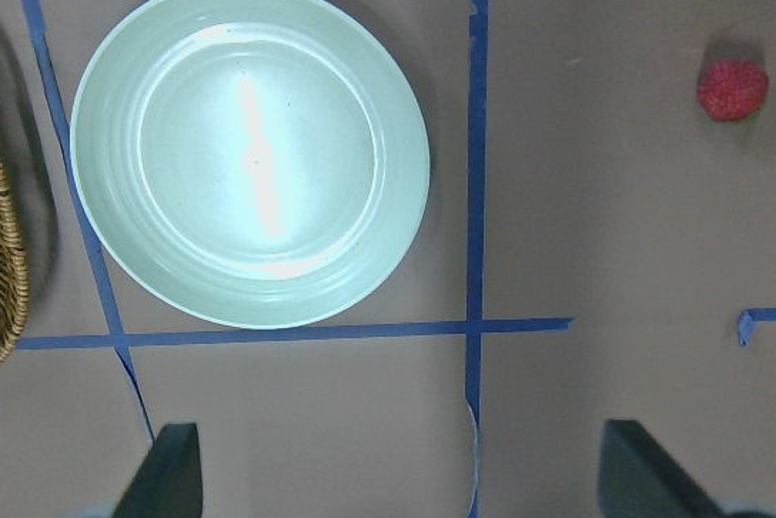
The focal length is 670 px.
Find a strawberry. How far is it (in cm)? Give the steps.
Pixel: (731, 84)
Opposite edges: (733, 60), (733, 120)
Apparent size = 120 - 60 = 60 px
Physical size: about 3.0 cm
Distance = focal length * physical size / apparent size = 670 * 3.0 / 60 = 33.5 cm
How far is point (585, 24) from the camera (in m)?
0.346
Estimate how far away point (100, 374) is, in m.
0.465
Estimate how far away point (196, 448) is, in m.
0.141
